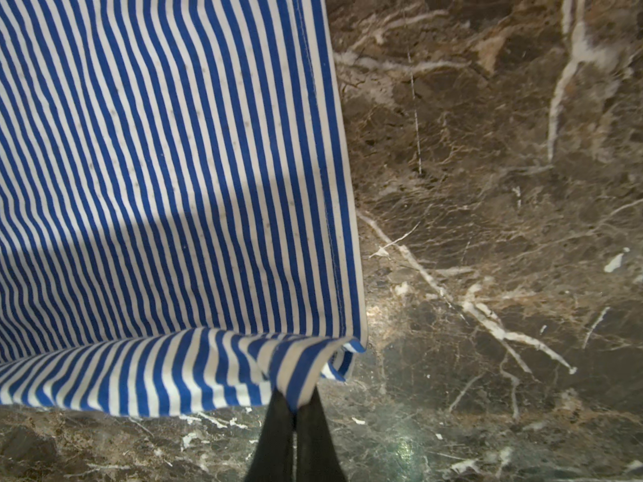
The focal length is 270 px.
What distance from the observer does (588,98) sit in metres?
0.147

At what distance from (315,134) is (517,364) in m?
0.187

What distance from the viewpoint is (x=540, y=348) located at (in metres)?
0.184

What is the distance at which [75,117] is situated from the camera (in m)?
0.156

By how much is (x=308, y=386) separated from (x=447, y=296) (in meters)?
0.124

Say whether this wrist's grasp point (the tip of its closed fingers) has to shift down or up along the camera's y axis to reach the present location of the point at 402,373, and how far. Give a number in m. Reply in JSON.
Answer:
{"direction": "down", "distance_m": 0.036}

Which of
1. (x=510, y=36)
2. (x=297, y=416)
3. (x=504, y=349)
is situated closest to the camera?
(x=297, y=416)

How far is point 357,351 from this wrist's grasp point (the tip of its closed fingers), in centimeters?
9.4

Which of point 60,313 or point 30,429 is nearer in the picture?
point 60,313

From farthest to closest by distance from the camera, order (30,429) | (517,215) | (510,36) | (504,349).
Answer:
(30,429)
(504,349)
(517,215)
(510,36)

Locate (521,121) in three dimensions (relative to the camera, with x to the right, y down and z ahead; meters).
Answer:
(0.103, -0.058, 0.151)

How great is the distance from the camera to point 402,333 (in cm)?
18.6

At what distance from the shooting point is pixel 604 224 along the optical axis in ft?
0.534

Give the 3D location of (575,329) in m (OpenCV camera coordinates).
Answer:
(0.152, 0.050, 0.180)

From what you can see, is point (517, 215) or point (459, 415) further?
point (459, 415)

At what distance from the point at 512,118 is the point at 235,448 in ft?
0.951

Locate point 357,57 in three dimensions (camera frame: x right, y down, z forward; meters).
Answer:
(0.018, -0.091, 0.145)

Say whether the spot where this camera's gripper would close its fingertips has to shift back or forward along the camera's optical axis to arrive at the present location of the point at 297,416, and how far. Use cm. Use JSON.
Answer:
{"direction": "back", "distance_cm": 1.9}

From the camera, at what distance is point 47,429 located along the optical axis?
0.763 ft

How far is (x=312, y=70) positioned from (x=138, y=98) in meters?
0.105

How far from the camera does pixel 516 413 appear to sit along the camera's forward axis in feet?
0.648

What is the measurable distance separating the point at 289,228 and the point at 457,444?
19.1 cm

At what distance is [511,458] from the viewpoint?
0.208m

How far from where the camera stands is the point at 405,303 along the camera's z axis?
18.0 centimetres

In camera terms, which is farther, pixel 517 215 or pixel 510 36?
pixel 517 215

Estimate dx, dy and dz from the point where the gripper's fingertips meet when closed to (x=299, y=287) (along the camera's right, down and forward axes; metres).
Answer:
(-0.006, -0.022, 0.082)

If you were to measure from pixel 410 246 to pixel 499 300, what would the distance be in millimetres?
63
